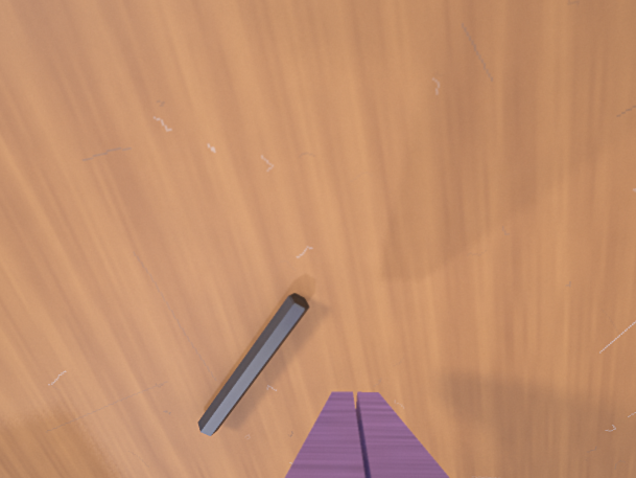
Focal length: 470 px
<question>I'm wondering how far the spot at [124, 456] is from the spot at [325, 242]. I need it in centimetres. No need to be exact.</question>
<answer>10 centimetres</answer>
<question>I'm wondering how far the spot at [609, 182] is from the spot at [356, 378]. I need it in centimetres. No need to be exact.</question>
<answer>8 centimetres</answer>
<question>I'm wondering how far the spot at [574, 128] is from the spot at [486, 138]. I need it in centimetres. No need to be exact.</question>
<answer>2 centimetres</answer>
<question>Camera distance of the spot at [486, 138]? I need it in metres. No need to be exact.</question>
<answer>0.10 metres</answer>
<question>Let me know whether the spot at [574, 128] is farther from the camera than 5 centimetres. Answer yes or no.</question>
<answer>yes</answer>
